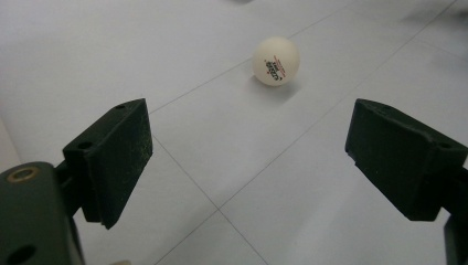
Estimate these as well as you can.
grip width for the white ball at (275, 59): 3.7 cm.
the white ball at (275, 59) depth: 18.4 cm.
